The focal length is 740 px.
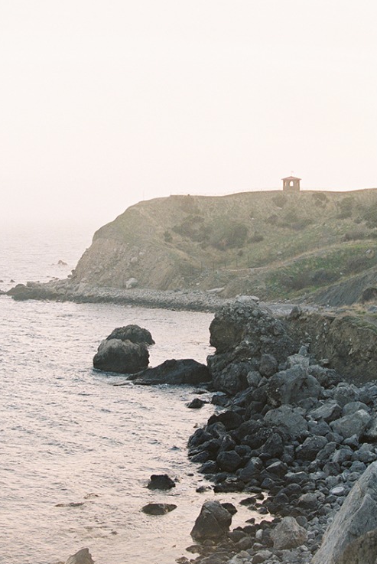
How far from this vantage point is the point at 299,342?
177ft

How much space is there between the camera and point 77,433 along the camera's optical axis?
1611 inches

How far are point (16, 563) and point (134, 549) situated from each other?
4.18 metres

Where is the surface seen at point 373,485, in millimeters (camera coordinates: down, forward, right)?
(6093, 22146, 5540)

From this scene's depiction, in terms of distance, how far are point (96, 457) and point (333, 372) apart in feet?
58.8

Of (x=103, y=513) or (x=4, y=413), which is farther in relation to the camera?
(x=4, y=413)

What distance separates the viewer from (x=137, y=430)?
41468 millimetres

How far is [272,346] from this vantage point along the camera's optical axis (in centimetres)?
5282

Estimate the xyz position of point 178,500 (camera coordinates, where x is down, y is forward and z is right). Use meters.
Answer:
(9.26, 31.34, -0.42)

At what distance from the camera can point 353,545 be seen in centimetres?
1810

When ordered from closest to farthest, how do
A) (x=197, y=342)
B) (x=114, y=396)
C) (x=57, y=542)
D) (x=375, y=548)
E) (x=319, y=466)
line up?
(x=375, y=548), (x=57, y=542), (x=319, y=466), (x=114, y=396), (x=197, y=342)

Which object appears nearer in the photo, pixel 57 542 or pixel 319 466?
pixel 57 542

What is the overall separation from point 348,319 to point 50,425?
2134 cm

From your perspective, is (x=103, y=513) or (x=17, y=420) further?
(x=17, y=420)

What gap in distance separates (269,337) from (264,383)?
685 cm

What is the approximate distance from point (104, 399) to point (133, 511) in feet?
61.8

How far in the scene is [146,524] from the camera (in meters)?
28.9

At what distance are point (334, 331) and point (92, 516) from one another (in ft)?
85.7

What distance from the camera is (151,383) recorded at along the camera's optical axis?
53293 mm

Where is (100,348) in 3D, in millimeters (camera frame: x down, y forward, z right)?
(5370, 59526, -7085)

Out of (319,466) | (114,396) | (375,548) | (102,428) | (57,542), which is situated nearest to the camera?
(375,548)

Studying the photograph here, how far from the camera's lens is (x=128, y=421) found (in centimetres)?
4331

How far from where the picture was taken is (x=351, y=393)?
42.5m
